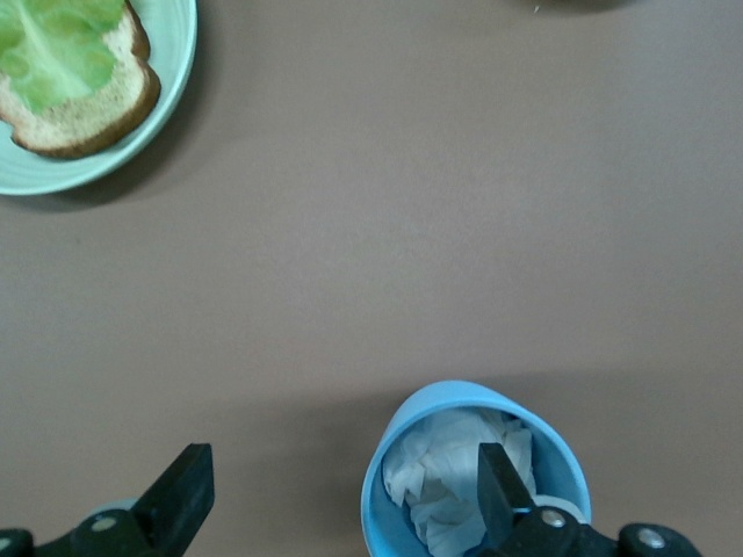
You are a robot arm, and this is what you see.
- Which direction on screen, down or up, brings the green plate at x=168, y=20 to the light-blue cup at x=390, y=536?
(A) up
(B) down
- (B) down
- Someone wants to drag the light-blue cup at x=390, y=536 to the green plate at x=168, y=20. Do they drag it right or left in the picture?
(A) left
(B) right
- (A) left
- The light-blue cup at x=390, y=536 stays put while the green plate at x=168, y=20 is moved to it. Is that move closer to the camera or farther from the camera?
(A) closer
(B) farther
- (A) closer
